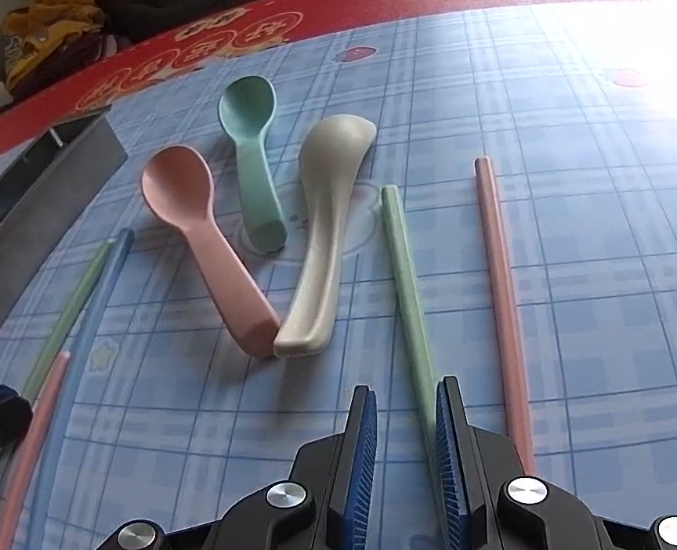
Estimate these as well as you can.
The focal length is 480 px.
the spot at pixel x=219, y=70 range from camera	37.4 cm
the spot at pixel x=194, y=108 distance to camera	33.5 cm
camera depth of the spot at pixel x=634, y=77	21.2 cm
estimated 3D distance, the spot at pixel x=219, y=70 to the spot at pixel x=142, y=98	8.7 cm
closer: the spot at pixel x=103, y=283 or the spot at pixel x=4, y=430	The spot at pixel x=4, y=430
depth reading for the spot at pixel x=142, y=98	40.2 cm
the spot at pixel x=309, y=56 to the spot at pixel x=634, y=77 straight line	22.5 cm
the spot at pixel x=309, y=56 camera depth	33.5 cm
